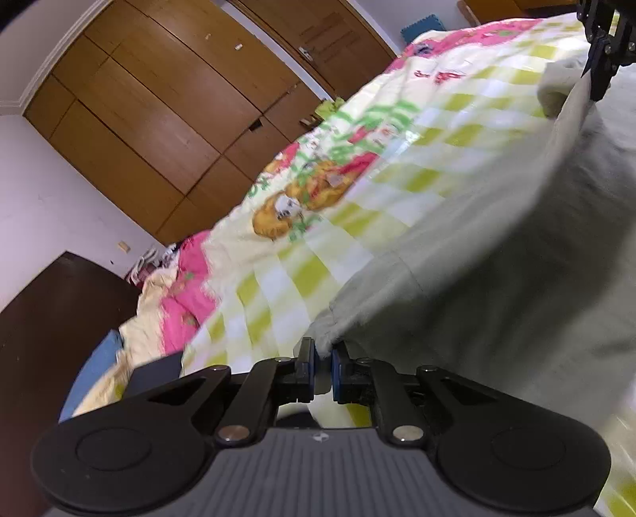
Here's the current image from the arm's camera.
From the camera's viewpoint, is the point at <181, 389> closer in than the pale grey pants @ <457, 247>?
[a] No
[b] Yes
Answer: b
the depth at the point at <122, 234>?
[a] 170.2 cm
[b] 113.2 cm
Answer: a
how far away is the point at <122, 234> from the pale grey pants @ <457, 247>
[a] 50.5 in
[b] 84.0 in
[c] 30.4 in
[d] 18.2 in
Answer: b
